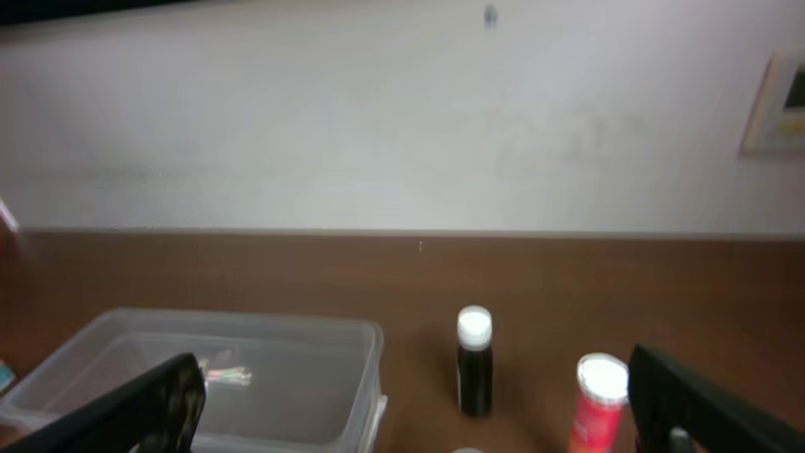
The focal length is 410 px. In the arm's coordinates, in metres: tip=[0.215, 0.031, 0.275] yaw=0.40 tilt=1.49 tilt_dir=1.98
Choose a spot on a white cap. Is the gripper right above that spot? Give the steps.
White cap: at (473, 315)
Going straight down, the gripper lands: below the image
Offset right in the image ~ 0.048 m
Offset up in the image ~ 0.213 m
Image right, in the arm's axes = (cos(yaw), sin(yaw)) = (cos(0.40), sin(0.40)) = (0.921, 0.389)
Image up, in the arm's axes = (-sin(yaw), cos(yaw)) = (-0.389, 0.921)
Move = offset right * image right + offset up * image up = 0.048 * (0.921, 0.389) + 0.213 * (-0.389, 0.921) = (-0.039, 0.215) m
New position = tip + move = (0.215, 0.031) + (-0.039, 0.215) = (0.176, 0.246) m
Length of the move = sqrt((-0.039)**2 + 0.215**2) = 0.219 m
Lined up (within 0.02 m)? 0.219 >= 0.02, so no
